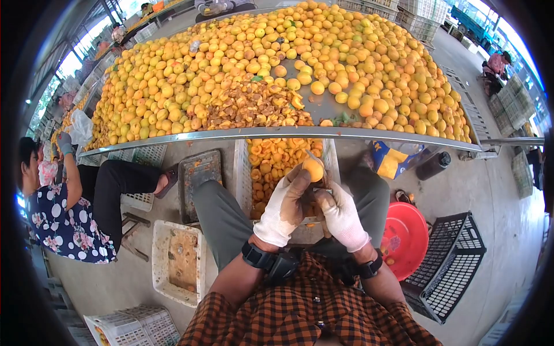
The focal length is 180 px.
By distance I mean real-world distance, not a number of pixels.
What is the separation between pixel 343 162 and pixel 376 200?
22.19 inches

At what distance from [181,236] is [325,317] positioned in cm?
91.4

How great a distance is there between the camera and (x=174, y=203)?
2.852 ft

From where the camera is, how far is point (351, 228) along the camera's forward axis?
0.262 m

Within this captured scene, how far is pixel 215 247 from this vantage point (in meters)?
0.411

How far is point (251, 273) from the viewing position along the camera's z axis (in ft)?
0.875

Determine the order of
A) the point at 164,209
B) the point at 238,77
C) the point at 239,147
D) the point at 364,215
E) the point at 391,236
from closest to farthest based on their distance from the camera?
the point at 364,215, the point at 238,77, the point at 239,147, the point at 391,236, the point at 164,209

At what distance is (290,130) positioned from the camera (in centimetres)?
43.8

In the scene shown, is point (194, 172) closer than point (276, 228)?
No

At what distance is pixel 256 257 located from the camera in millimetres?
269

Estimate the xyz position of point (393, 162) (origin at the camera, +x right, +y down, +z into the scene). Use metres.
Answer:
(0.538, -0.054, 0.785)

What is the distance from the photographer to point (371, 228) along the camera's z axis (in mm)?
400

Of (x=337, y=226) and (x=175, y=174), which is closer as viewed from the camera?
(x=337, y=226)

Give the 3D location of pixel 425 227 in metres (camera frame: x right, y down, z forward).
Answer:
(0.710, 0.279, 0.673)

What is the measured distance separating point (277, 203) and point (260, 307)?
0.169 m

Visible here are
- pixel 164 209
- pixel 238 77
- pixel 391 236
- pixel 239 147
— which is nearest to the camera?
pixel 238 77

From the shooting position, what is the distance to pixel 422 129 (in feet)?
1.387

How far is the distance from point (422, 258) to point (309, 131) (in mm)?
847

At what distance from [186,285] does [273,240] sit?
862mm

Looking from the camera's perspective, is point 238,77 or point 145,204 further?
point 145,204

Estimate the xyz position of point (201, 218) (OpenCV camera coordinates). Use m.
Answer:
(-0.236, 0.127, 0.438)

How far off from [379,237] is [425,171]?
723mm

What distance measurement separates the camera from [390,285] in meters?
0.243
